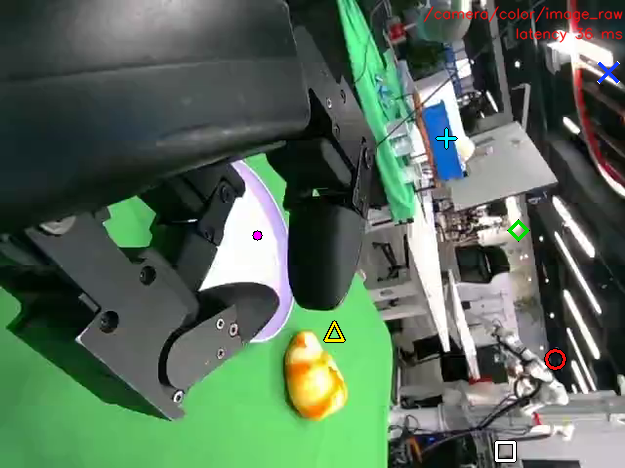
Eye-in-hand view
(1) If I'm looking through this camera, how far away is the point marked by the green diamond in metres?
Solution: 4.25 metres
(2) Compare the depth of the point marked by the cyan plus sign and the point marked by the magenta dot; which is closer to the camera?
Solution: The point marked by the magenta dot
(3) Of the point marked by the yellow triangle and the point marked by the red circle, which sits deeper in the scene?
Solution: The point marked by the red circle
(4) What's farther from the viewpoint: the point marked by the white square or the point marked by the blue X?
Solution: The point marked by the blue X
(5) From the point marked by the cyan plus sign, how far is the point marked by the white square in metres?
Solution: 1.82 metres
